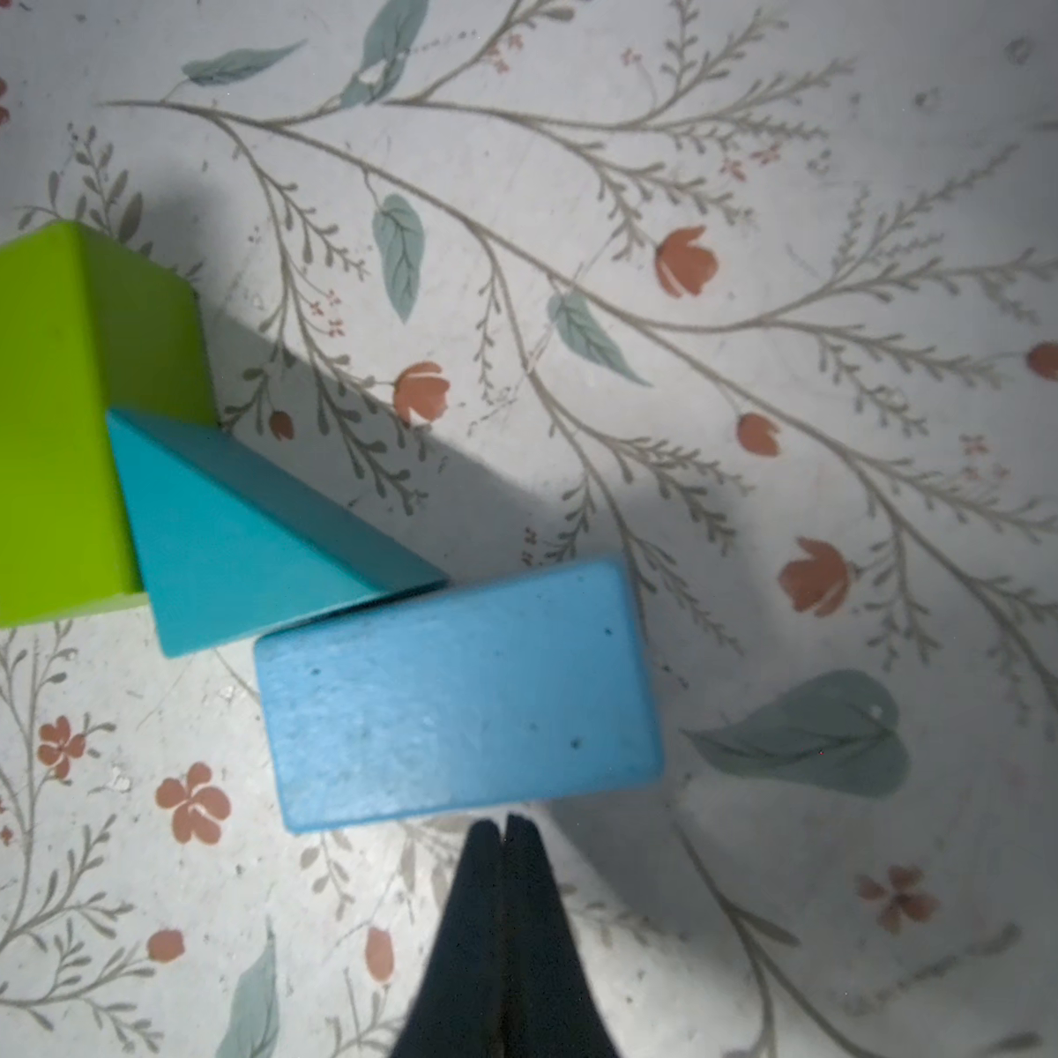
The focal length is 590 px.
How long is the blue brick near (x=456, y=699) in reality?
[a] 1.3 inches [b] 2.2 inches
Answer: b
Need depth of the lime-green brick near (x=73, y=324) from the camera.
[a] 3.9 inches [b] 2.0 inches [c] 1.0 inches [d] 0.5 inches
Answer: a
What is the distance between the camera and the blue brick near (x=456, y=699)?
[a] 1.5 inches [b] 0.7 inches [c] 3.3 inches
Answer: c
